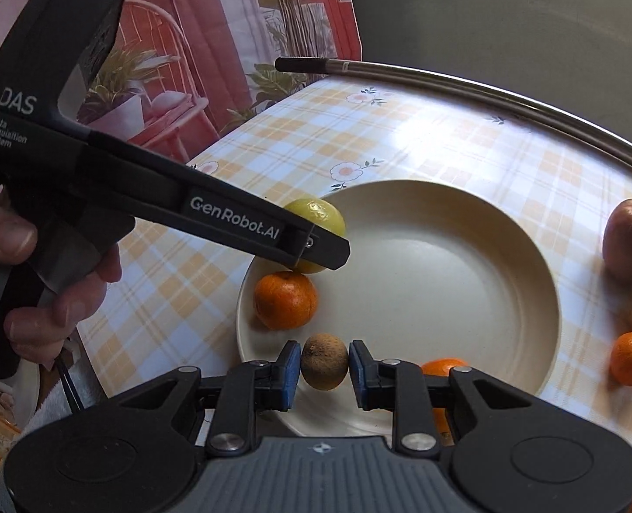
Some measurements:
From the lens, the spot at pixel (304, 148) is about 34 centimeters away.
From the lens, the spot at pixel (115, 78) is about 51 centimeters away.
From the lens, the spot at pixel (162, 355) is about 21 centimeters away.
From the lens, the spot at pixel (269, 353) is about 18 centimeters away.
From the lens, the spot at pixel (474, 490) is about 4 centimeters away.
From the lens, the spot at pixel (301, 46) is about 74 centimeters away.
